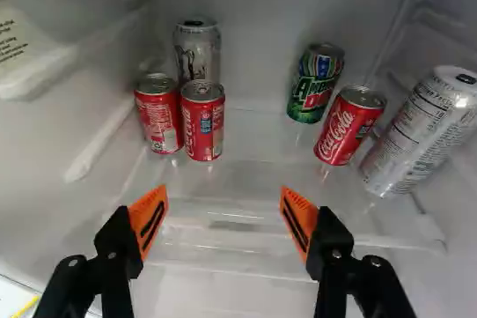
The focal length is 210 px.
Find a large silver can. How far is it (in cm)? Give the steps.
Pixel: (427, 133)
Endpoints: (400, 107), (449, 154)
Size in pixels = √((449 − 400)² + (154 − 107)²) = 68 px
Physical size ≈ 6.7 cm
Depth = focal length × physical size / size in pixels = 210 × 6.7 / 68 = 20.7 cm
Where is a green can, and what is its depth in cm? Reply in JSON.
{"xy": [315, 86], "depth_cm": 32.8}
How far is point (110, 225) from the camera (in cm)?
12.0
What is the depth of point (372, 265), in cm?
10.9
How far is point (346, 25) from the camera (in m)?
0.32
